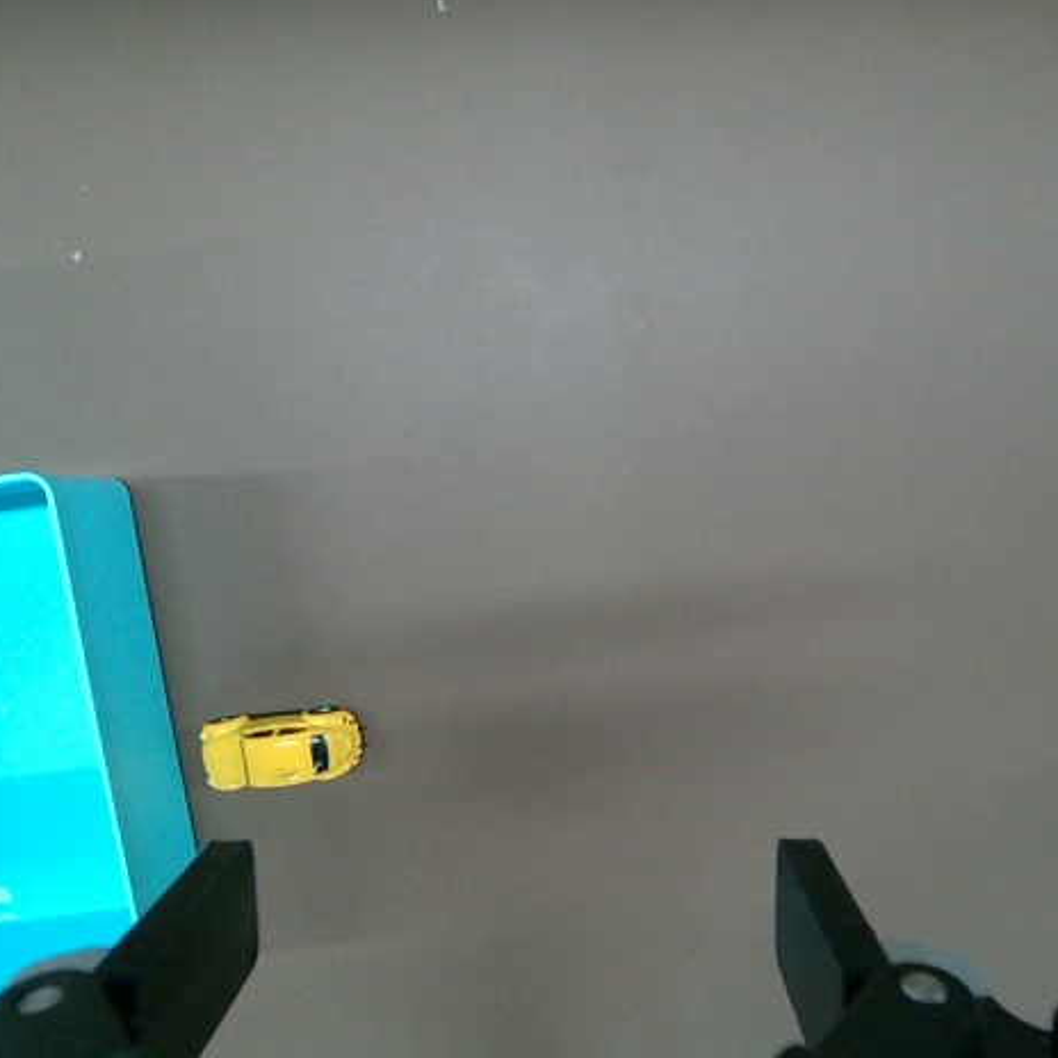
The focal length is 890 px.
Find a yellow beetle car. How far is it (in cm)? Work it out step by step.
Position in the image: (318, 744)
Edges: (203, 756), (364, 739)
Span in the image = sqrt((364 - 203)^2 + (756 - 739)^2) = 162 px
Physical span ≈ 10.6 cm
Distance = focal length * physical span / span in the image = 890 * 10.6 / 162 = 58.2 cm
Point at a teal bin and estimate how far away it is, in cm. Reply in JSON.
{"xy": [12, 801], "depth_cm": 61.6}
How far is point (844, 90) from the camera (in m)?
0.551
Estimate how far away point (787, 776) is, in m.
0.609
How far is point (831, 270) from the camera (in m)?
0.565
